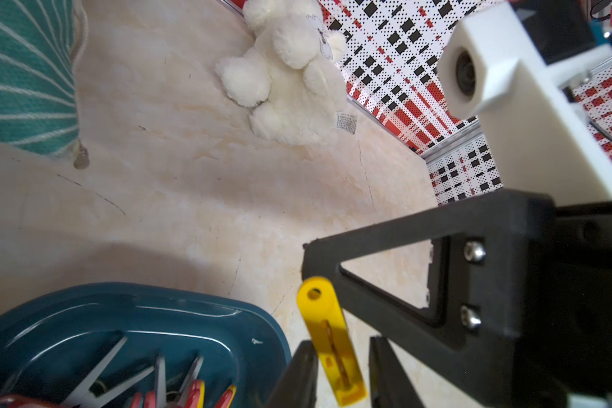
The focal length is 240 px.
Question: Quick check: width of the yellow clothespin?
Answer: About 0.5 inches

